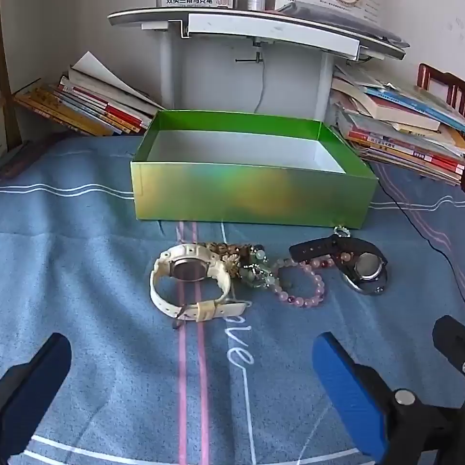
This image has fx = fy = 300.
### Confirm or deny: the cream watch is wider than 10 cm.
no

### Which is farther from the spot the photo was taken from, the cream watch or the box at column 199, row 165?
the box

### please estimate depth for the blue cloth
Depth: 16.9 cm.

